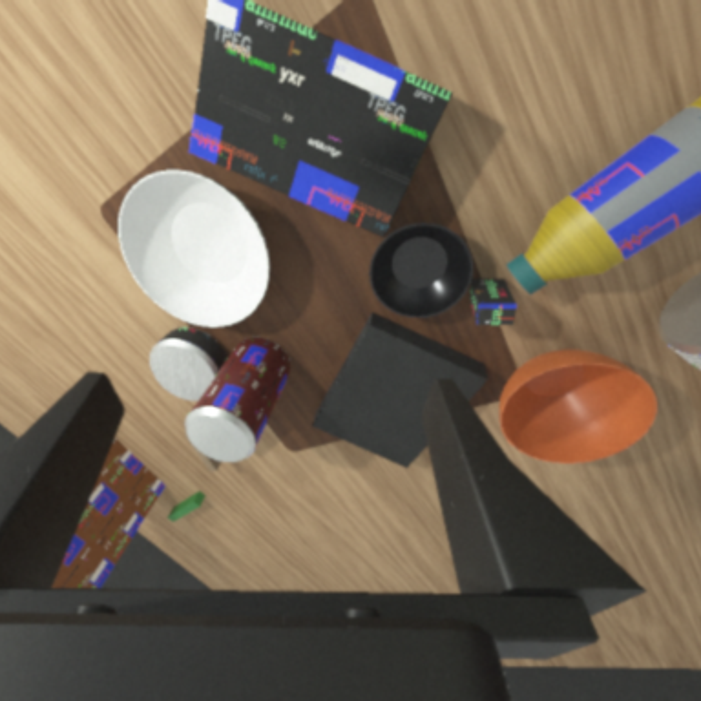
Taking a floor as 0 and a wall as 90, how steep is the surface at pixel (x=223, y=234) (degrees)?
0
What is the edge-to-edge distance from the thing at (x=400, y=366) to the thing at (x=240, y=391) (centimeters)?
4.8
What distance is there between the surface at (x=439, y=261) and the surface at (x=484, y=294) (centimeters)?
4.9
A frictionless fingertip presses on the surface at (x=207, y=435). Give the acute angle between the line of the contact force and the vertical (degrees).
0
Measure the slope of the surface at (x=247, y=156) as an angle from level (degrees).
0
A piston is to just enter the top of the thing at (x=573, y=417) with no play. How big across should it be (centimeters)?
10.8
